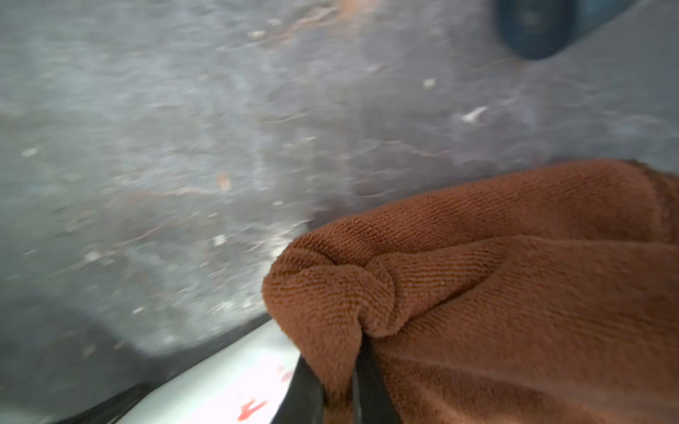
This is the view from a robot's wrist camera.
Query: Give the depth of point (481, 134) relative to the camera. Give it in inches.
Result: 3.5 inches, roughly.
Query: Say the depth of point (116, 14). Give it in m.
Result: I'd estimate 0.087 meters.
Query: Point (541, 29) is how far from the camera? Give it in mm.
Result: That's 65 millimeters.
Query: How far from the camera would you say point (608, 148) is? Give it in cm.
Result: 8.6 centimeters.
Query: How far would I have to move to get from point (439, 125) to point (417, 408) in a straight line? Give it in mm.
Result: Looks like 99 millimeters.
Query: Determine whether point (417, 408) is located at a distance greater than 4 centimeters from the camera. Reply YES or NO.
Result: YES
